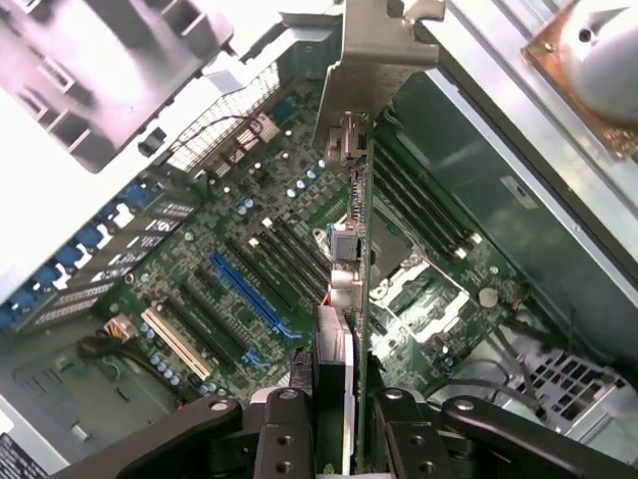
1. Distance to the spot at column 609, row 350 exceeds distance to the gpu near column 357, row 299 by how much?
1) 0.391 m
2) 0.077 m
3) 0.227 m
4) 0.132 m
3
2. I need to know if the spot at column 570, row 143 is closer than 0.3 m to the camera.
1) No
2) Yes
1
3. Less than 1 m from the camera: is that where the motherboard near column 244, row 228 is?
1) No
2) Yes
2
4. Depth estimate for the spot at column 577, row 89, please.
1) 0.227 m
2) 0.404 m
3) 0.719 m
2
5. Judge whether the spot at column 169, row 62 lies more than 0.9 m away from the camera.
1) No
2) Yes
1
